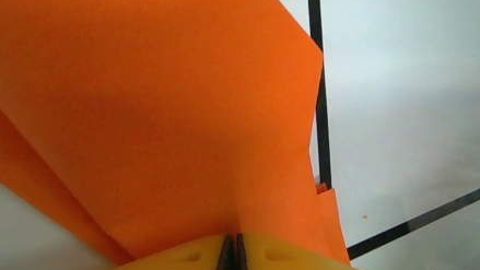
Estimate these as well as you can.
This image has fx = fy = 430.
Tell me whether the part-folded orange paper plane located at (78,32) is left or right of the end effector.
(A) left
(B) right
(A) left
